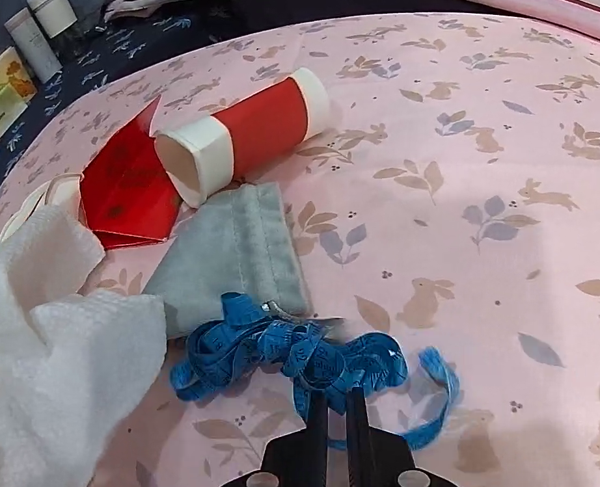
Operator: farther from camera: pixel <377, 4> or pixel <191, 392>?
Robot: pixel <377, 4>
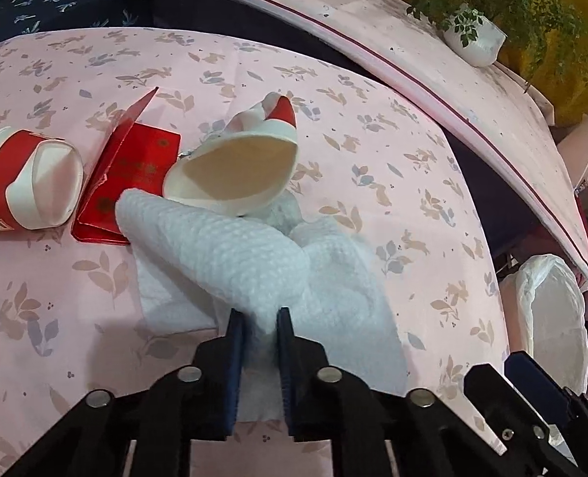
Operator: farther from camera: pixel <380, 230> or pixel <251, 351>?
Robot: pixel <380, 230>
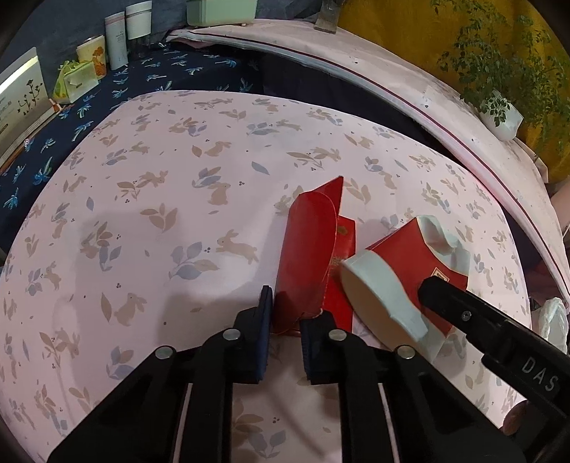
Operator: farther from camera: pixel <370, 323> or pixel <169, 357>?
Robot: pixel <370, 323>
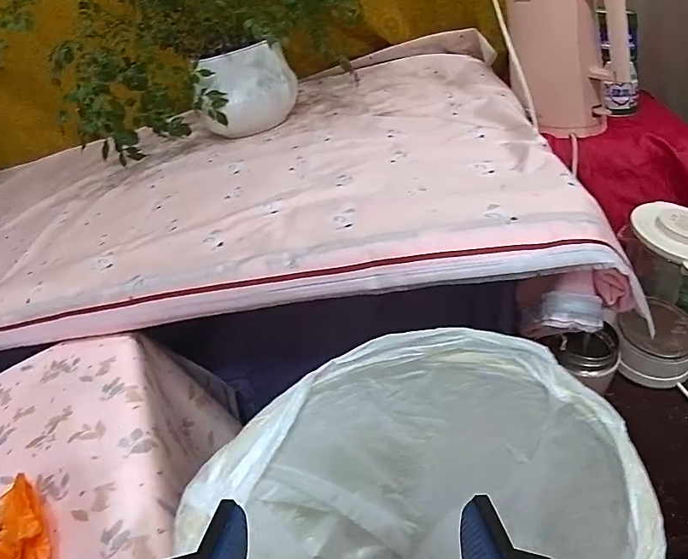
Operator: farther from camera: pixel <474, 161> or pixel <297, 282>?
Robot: pixel <474, 161>
